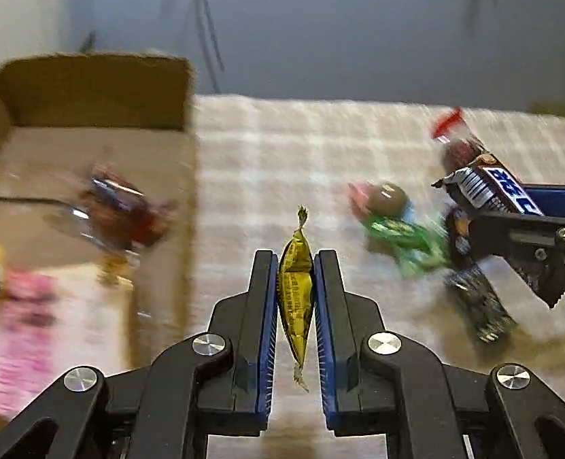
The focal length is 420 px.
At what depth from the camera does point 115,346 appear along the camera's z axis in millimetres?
159

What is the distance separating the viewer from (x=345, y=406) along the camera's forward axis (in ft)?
0.241

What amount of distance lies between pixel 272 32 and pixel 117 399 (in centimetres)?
72.5

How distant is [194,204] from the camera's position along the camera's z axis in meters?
0.273

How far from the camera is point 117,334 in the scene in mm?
162

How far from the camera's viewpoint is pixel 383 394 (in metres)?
0.075

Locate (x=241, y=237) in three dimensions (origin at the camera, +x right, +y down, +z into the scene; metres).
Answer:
(-0.026, 0.005, 0.263)

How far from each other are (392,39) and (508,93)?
31.0 centimetres

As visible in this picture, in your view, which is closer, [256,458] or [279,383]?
[256,458]

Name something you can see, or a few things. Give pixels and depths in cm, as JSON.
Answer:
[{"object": "cardboard box", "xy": [168, 85], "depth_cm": 26.8}, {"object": "yellow sachet", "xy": [295, 289], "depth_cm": 11.6}]

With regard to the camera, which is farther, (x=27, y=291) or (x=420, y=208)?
(x=420, y=208)

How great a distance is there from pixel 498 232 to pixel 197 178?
203 millimetres

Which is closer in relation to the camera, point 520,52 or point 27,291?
point 27,291

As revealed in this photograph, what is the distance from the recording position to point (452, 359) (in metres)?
0.222

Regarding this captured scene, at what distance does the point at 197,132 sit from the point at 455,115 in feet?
0.652

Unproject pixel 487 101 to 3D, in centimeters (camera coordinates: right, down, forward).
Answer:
(44.5, -26.3, 80.0)

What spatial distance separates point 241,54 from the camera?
724 millimetres

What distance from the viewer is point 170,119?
0.948 feet
